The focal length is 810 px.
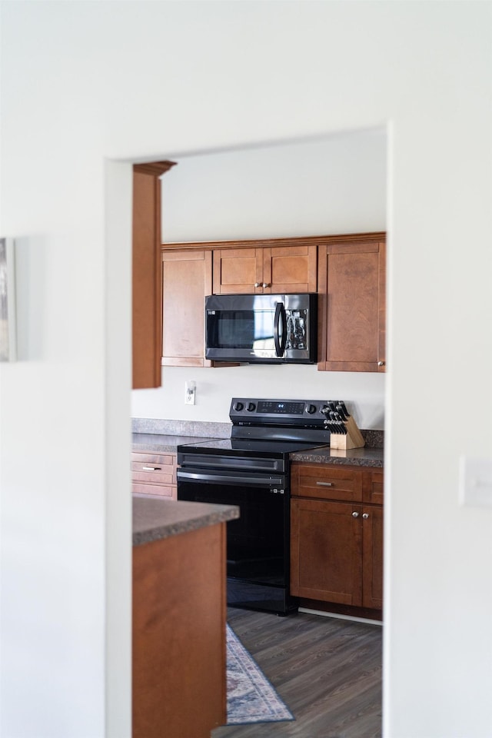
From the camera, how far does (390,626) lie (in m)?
1.96

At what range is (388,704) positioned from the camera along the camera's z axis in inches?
77.5

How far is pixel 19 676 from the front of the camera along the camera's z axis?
255 cm

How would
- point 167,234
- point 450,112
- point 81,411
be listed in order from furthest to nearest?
point 167,234, point 81,411, point 450,112

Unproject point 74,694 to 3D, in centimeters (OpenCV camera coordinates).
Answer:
(-51, 97, 242)

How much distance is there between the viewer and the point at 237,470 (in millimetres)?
4605

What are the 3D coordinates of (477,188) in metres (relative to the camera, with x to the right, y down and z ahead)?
(0.53, -0.41, 1.85)

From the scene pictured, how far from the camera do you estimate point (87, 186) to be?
2369mm

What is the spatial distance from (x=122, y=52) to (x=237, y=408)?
313cm

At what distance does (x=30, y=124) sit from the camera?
8.19 feet

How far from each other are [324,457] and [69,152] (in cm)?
250

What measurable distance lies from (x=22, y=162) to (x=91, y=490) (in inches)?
40.6

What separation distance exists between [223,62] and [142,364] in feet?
3.03

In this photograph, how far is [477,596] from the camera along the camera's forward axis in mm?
1871

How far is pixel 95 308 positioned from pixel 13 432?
20.5 inches

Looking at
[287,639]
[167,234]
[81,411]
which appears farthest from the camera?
[167,234]

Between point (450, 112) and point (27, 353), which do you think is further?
point (27, 353)

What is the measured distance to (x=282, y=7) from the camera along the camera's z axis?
210 cm

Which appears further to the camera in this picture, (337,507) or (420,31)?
(337,507)

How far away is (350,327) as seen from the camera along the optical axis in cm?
457

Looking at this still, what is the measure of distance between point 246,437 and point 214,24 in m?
3.26

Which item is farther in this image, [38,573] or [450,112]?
[38,573]

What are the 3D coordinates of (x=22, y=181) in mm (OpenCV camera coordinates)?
(-692, -583, 2508)
